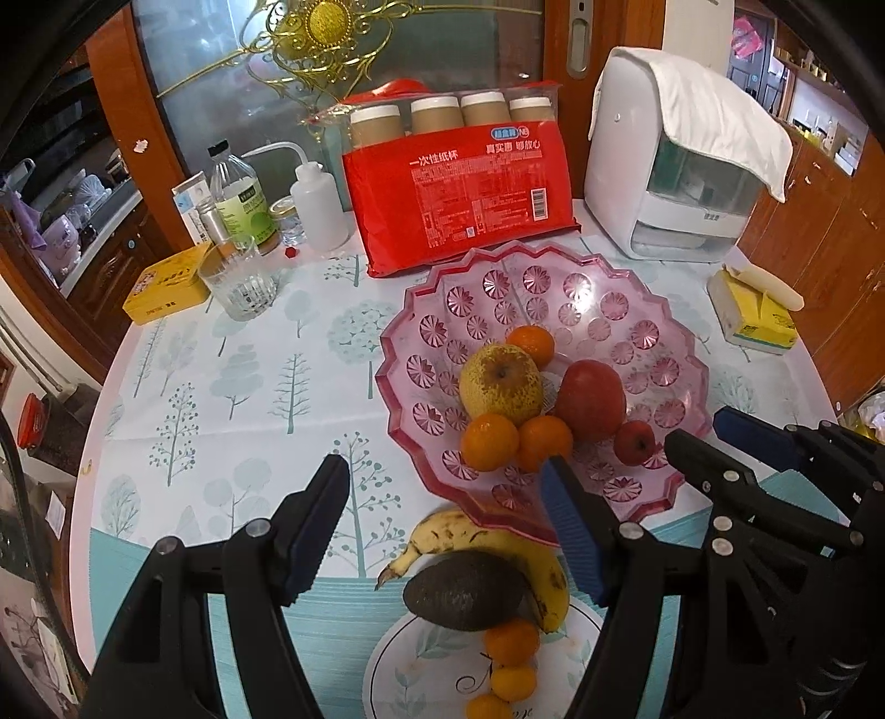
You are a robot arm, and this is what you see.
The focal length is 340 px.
[request] What would you say the width of the orange at (490, 440) is in meters?
[reply] About 0.042 metres.
[request] I want the one farther from the camera, the yellow box at (170, 285) or the white plate at (407, 660).
[reply] The yellow box is deeper.
